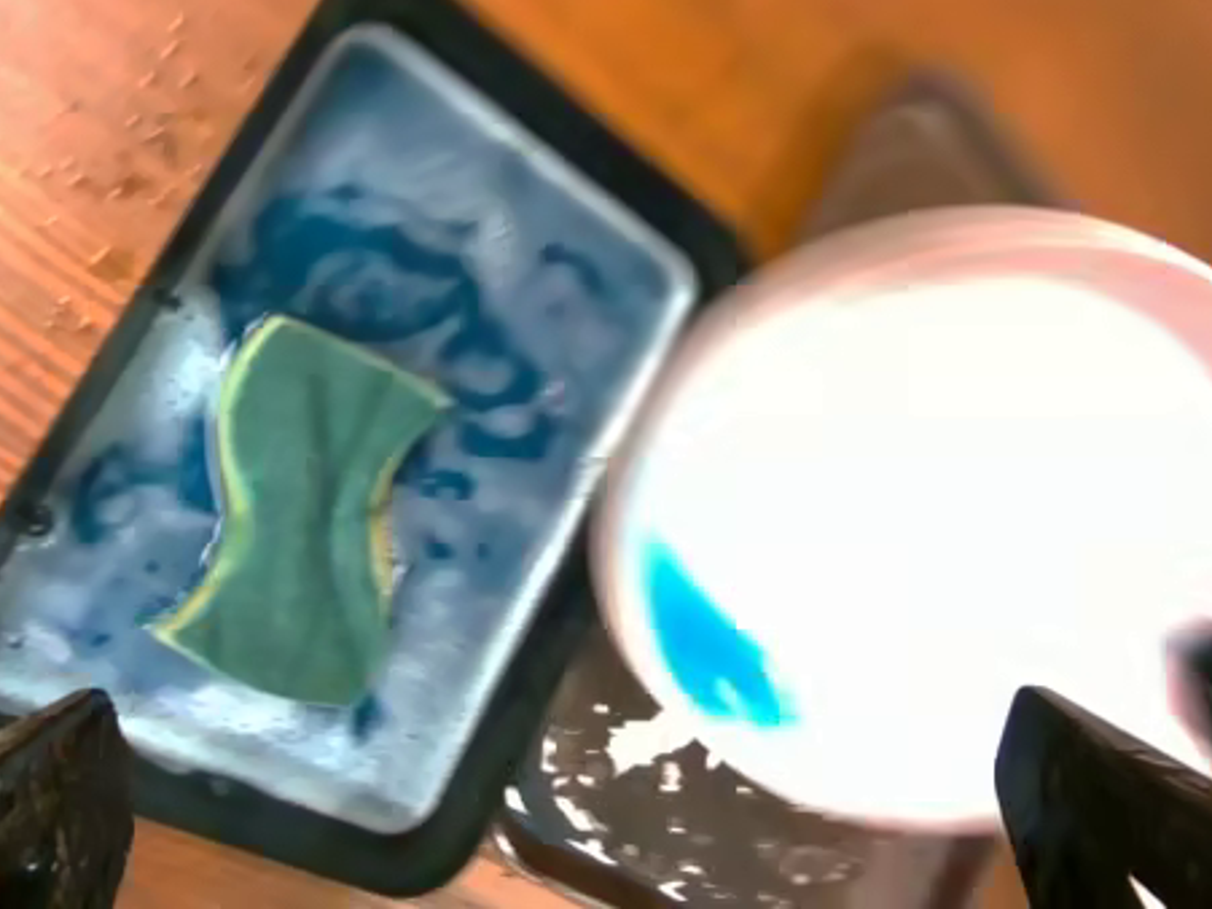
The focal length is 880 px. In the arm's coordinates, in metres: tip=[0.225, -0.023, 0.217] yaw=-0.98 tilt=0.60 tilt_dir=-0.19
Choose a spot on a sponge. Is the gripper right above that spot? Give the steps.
Sponge: at (302, 504)
Where the gripper would land: (285, 503)
Error right in the picture ≈ 0.005 m
Error up in the picture ≈ -0.001 m
Picture right, in the arm's axes = (cos(yaw), sin(yaw)) = (cos(-0.98), sin(-0.98)) = (0.557, -0.830)
Picture up, in the arm's axes = (-sin(yaw), cos(yaw)) = (0.830, 0.557)
Move = error right × picture right + error up × picture up = 0.005 × (0.557, -0.830) + (-0.001) × (0.830, 0.557) = (0.002, -0.005) m
Goal = tip + move = (0.225, -0.023) + (0.002, -0.005) = (0.227, -0.028) m
Length of the move = √(0.002² + (-0.005)²) = 0.005 m
Lined up (within 0.02 m)? 0.005 < 0.02, so yes
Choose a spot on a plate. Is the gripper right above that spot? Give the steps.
Plate: at (995, 480)
Where the gripper would land: (285, 503)
Error right in the picture ≈ 0.170 m
Error up in the picture ≈ 0.013 m
Picture right, in the arm's axes = (cos(yaw), sin(yaw)) = (cos(-0.98), sin(-0.98)) = (0.557, -0.830)
Picture up, in the arm's axes = (-sin(yaw), cos(yaw)) = (0.830, 0.557)
Move = error right × picture right + error up × picture up = 0.170 × (0.557, -0.830) + 0.013 × (0.830, 0.557) = (0.105, -0.134) m
Goal = tip + move = (0.225, -0.023) + (0.105, -0.134) = (0.330, -0.157) m
Length of the move = √(0.105² + (-0.134)²) = 0.170 m
Lined up (within 0.02 m)? 0.170 ≥ 0.02, so no
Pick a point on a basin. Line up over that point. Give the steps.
Basin: at (509, 262)
Where the gripper would land: (285, 503)
Error right in the picture ≈ 0.086 m
Error up in the picture ≈ 0.085 m
Picture right, in the arm's axes = (cos(yaw), sin(yaw)) = (cos(-0.98), sin(-0.98)) = (0.557, -0.830)
Picture up, in the arm's axes = (-sin(yaw), cos(yaw)) = (0.830, 0.557)
Move = error right × picture right + error up × picture up = 0.086 × (0.557, -0.830) + 0.085 × (0.830, 0.557) = (0.118, -0.024) m
Goal = tip + move = (0.225, -0.023) + (0.118, -0.024) = (0.343, -0.047) m
Length of the move = √(0.118² + (-0.024)²) = 0.120 m
Already lined up (within 0.02 m)? 0.120 ≥ 0.02, so no
